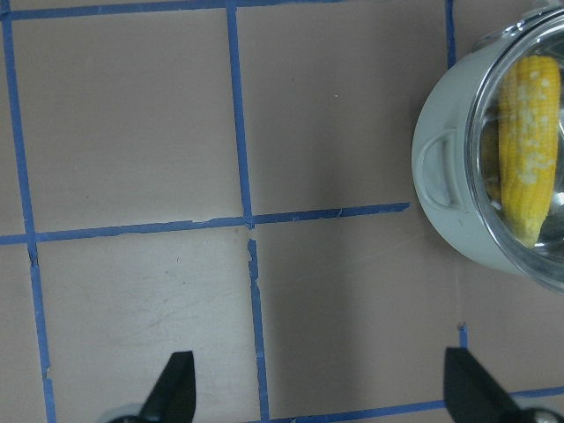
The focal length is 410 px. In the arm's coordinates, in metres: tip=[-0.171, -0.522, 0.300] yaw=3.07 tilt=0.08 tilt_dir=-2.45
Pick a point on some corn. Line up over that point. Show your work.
Corn: pixel (529, 158)
Going straight down, the gripper lands at: (280, 249)
Offset right in the picture ≈ 0.228 m
Offset up in the picture ≈ 0.094 m
Picture right, in the arm's axes = (cos(yaw), sin(yaw)) = (cos(3.07), sin(3.07)) = (-0.997, 0.072)
Picture up, in the arm's axes = (-sin(yaw), cos(yaw)) = (-0.072, -0.997)
Move = offset right × picture right + offset up × picture up = 0.228 × (-0.997, 0.072) + 0.094 × (-0.072, -0.997) = (-0.234, -0.077) m
New position = tip + move = (-0.171, -0.522) + (-0.234, -0.077) = (-0.405, -0.599) m
Distance to move = √((-0.234)² + (-0.077)²) = 0.246 m
Lined up to begin with (within 0.02 m)? 0.246 ≥ 0.02, so no
